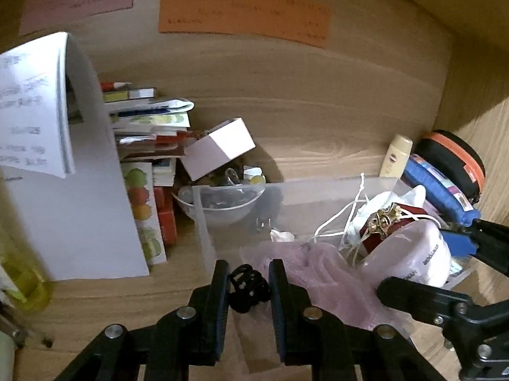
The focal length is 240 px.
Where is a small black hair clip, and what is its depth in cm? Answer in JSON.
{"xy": [246, 289], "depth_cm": 10.8}
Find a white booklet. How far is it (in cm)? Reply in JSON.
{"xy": [94, 189], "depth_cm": 15.0}
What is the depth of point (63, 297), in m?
0.17
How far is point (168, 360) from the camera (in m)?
0.05
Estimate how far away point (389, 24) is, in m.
0.24
